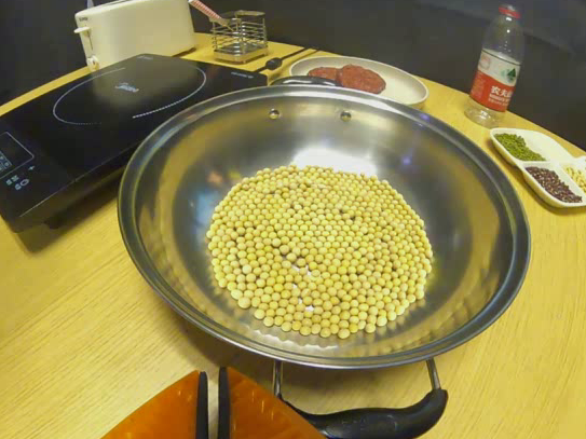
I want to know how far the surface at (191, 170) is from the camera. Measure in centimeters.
25.7 centimeters

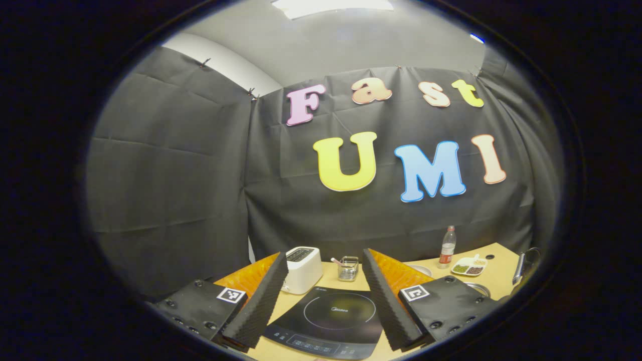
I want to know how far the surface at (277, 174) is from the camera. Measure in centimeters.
98.1 centimeters

